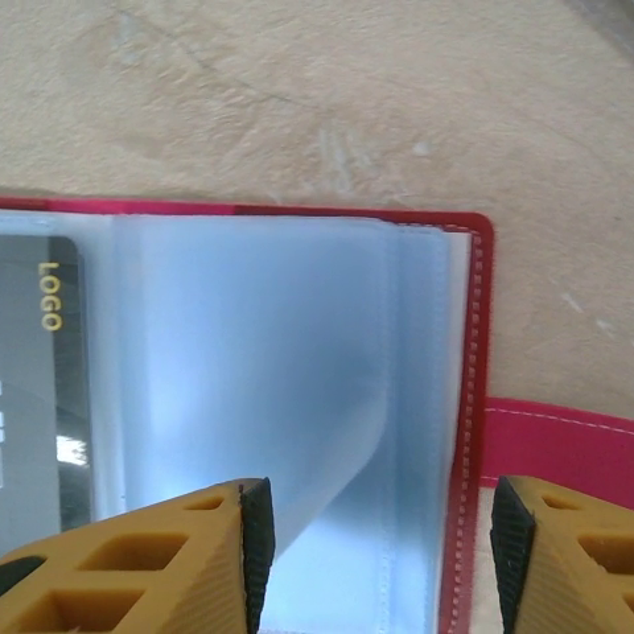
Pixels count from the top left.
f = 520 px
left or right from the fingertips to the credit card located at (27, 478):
left
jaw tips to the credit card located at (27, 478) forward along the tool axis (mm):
21
